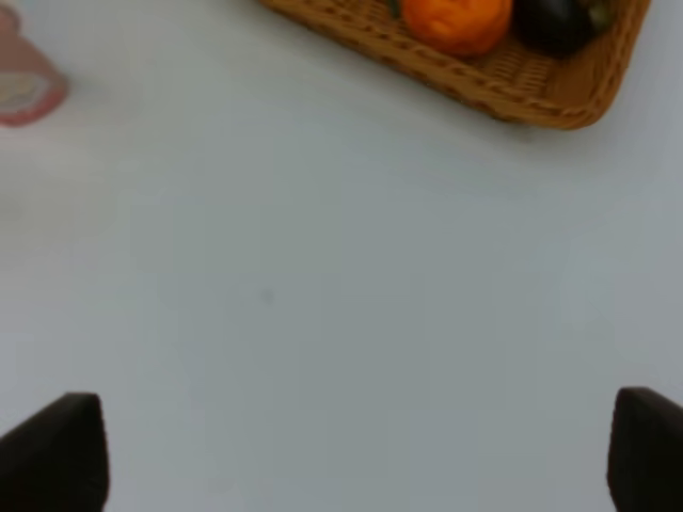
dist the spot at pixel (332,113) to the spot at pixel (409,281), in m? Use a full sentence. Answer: The spot at pixel (332,113) and the spot at pixel (409,281) sit about 0.134 m from each other.
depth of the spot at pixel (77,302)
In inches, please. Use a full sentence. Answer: Along the camera's viewing axis, the spot at pixel (77,302) is 16.3 in out.
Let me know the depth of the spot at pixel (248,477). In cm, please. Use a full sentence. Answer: The distance from the camera to the spot at pixel (248,477) is 39.3 cm.
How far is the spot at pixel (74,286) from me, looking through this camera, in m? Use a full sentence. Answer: The camera is separated from the spot at pixel (74,286) by 0.417 m.
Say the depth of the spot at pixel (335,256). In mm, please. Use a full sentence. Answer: In this image, the depth of the spot at pixel (335,256) is roughly 436 mm.
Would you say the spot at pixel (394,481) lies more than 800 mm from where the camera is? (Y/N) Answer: N
